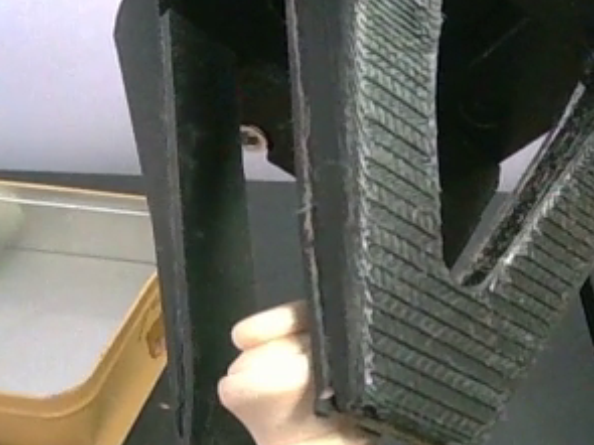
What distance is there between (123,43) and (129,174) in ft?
2.013

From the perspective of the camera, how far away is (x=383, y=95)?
7.2 centimetres

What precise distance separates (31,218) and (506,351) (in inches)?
20.38

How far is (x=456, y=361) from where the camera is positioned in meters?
0.070

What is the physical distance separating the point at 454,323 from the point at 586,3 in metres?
0.050

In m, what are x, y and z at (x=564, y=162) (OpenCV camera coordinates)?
(0.029, -0.007, 0.084)

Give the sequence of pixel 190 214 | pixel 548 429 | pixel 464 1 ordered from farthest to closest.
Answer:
pixel 548 429, pixel 464 1, pixel 190 214

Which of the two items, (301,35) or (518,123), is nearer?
(301,35)

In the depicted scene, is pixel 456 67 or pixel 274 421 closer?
pixel 274 421

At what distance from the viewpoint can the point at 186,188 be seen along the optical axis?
0.104 m

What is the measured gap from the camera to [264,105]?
12.9 cm

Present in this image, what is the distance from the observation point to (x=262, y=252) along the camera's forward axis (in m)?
0.571

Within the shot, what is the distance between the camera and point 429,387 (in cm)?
6.8

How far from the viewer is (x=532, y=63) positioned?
12.5cm

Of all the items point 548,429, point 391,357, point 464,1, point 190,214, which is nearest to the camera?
point 391,357

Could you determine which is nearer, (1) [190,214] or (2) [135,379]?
(1) [190,214]

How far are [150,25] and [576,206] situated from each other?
67mm

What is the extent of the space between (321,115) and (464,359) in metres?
0.026

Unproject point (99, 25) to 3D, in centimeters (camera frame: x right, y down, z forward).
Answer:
(-15.0, -15.1, 66.5)

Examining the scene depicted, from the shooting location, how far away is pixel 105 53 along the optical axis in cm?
67.6

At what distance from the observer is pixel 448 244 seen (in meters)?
0.124

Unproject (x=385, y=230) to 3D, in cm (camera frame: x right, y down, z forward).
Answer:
(0.8, 0.1, 6.9)
